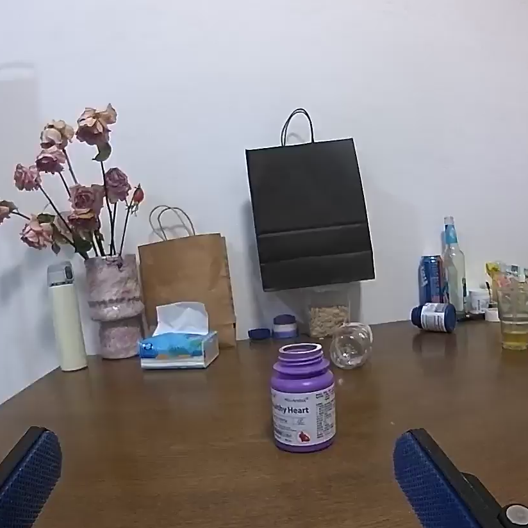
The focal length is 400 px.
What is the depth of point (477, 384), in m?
0.450
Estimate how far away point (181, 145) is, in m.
0.910
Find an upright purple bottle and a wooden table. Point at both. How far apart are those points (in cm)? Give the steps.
Upright purple bottle: pixel (303, 398), depth ≈ 35.2 cm
Wooden table: pixel (165, 485), depth ≈ 32.7 cm
Gap in the image plane ≈ 14.5 cm
Depth gap = 35.2 - 32.7 = 2.5 cm
Straight-line distance = √(gap in the image plane² + depth gap²) = √(14.5² + 2.5²) = 14.7 cm
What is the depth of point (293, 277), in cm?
83.1
